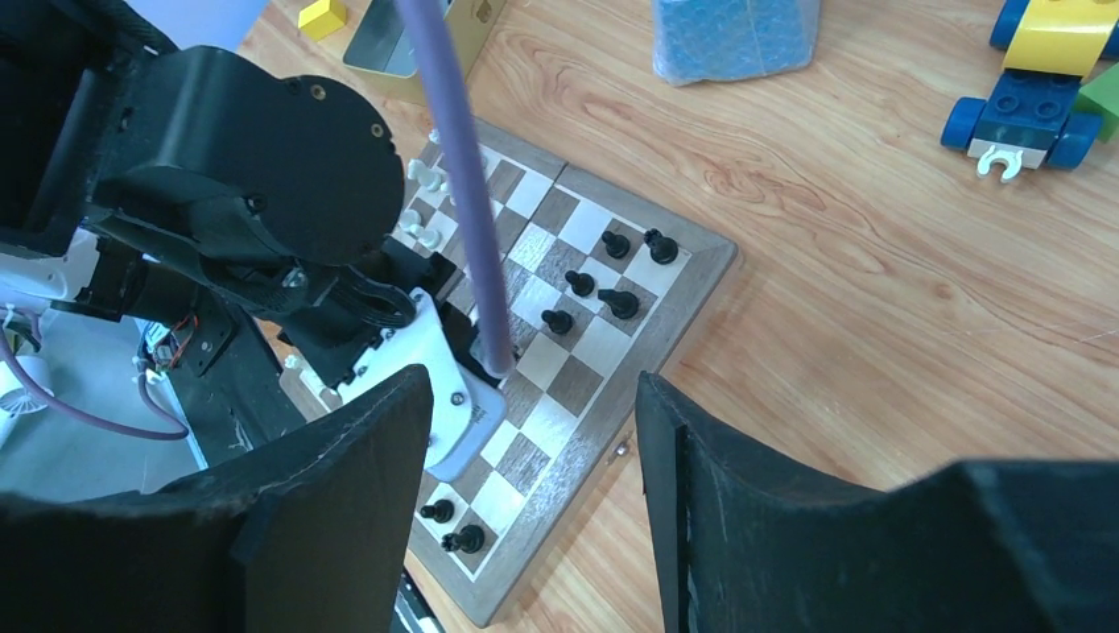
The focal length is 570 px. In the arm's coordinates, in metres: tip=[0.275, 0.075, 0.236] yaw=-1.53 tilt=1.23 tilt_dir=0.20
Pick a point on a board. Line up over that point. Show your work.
Board: at (569, 389)
Spot straight below the gripper: (704, 447)
Error right in the image ≈ -0.079 m
Error up in the image ≈ 0.038 m
Image right, in the arm's axes = (cos(yaw), sin(yaw)) = (cos(-1.53), sin(-1.53)) = (0.041, -0.999)
Image up, in the arm's axes = (-sin(yaw), cos(yaw)) = (0.999, 0.041)
Move = error right × image right + error up × image up = -0.079 × (0.041, -0.999) + 0.038 × (0.999, 0.041) = (0.035, 0.080) m
Goal = tip + move = (0.275, 0.075) + (0.035, 0.080) = (0.310, 0.155) m
Distance to move = √(0.035² + 0.080²) = 0.087 m
Lined up before moving (within 0.02 m)? 0.087 ≥ 0.02, so no
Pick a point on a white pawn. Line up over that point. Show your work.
White pawn: at (429, 178)
Spot straight below the gripper: (704, 447)
Error right in the image ≈ -0.200 m
Error up in the image ≈ 0.223 m
Image right, in the arm's axes = (cos(yaw), sin(yaw)) = (cos(-1.53), sin(-1.53)) = (0.041, -0.999)
Image up, in the arm's axes = (-sin(yaw), cos(yaw)) = (0.999, 0.041)
Move = error right × image right + error up × image up = -0.200 × (0.041, -0.999) + 0.223 × (0.999, 0.041) = (0.215, 0.209) m
Goal = tip + move = (0.275, 0.075) + (0.215, 0.209) = (0.490, 0.284) m
Distance to move = √(0.215² + 0.209²) = 0.300 m
Lined up before moving (within 0.02 m)? 0.300 ≥ 0.02, so no
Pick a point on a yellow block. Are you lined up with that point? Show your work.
Yellow block: at (1047, 45)
Spot straight below the gripper: (704, 447)
Error right in the image ≈ 0.179 m
Error up in the image ≈ 0.157 m
Image right, in the arm's axes = (cos(yaw), sin(yaw)) = (cos(-1.53), sin(-1.53)) = (0.041, -0.999)
Image up, in the arm's axes = (-sin(yaw), cos(yaw)) = (0.999, 0.041)
Move = error right × image right + error up × image up = 0.179 × (0.041, -0.999) + 0.157 × (0.999, 0.041) = (0.164, -0.172) m
Goal = tip + move = (0.275, 0.075) + (0.164, -0.172) = (0.439, -0.097) m
Distance to move = √(0.164² + (-0.172)²) = 0.238 m
Lined up (within 0.02 m)? 0.238 ≥ 0.02, so no
